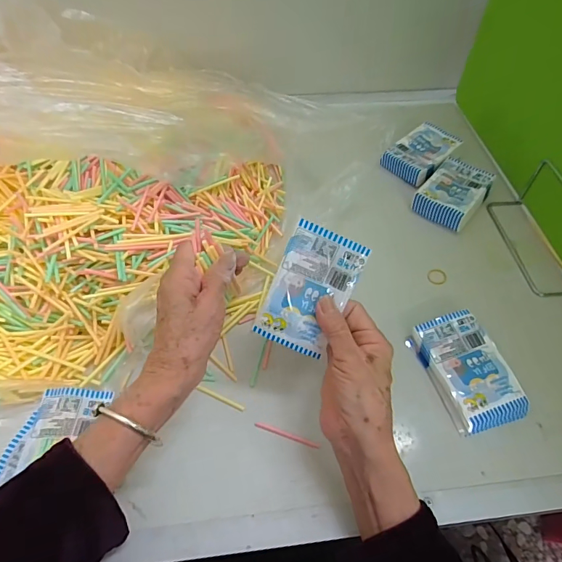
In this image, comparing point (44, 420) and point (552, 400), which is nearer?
point (44, 420)

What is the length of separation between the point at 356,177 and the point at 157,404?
32.6cm

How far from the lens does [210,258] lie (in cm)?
34.9

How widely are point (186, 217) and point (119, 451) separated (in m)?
0.260

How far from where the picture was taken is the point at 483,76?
602 millimetres

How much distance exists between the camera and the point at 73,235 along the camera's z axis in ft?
1.346

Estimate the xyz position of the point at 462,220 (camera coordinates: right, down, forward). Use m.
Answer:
(0.225, -0.075, 0.503)

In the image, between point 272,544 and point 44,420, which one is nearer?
point 272,544

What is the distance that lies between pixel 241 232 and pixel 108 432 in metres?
0.256

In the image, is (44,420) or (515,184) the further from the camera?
(515,184)

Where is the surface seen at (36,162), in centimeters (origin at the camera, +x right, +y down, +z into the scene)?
(-27.8, -13.5, 46.4)

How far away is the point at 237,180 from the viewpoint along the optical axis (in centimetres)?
51.3

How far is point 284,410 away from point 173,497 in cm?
11.8

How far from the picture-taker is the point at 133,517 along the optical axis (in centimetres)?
33.1

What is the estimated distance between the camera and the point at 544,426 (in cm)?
38.2

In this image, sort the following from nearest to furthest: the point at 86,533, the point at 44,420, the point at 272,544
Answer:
the point at 86,533 → the point at 272,544 → the point at 44,420

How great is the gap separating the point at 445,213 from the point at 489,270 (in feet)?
0.285

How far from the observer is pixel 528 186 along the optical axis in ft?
1.718

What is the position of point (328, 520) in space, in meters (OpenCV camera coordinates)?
(0.038, 0.191, 0.326)

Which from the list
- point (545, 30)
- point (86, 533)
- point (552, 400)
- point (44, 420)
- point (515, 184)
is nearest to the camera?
point (86, 533)

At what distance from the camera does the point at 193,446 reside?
367mm

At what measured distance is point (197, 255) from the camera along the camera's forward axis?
34.2 cm

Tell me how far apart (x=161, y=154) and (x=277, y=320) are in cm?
23.2
